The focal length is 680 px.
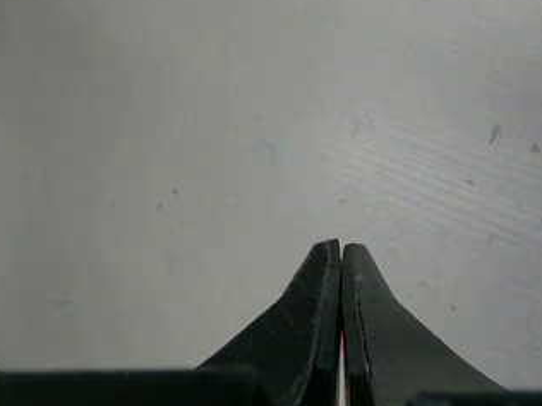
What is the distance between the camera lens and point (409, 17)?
0.807ft

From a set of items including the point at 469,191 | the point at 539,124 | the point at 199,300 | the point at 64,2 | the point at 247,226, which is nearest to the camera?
the point at 539,124

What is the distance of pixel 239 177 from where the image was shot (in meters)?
0.314

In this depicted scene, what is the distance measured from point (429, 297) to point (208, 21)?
0.160m

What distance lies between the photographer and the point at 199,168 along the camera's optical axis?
1.081 ft

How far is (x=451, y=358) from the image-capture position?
81mm

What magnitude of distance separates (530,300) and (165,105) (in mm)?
198

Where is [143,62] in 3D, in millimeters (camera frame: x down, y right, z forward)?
(-71, -64, 347)

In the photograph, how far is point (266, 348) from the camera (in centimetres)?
8.8

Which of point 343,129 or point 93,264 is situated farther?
point 93,264

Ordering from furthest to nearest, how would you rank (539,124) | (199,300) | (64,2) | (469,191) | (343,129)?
(64,2) > (199,300) > (343,129) > (469,191) > (539,124)

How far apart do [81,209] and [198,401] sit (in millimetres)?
378

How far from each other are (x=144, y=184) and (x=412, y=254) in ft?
0.519

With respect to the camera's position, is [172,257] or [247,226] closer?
[247,226]

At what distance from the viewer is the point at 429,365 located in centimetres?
8.0

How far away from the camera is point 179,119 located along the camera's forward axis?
0.335m

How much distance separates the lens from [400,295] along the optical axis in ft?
0.871

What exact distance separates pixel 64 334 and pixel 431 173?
273mm

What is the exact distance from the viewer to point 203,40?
31.7 centimetres

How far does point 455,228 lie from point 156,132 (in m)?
0.167

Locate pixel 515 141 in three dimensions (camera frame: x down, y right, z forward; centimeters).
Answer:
(-2.1, 8.5, 22.5)

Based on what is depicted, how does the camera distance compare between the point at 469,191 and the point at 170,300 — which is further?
the point at 170,300

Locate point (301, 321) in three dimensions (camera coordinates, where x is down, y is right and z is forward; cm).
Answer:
(1.7, 0.4, 9.8)
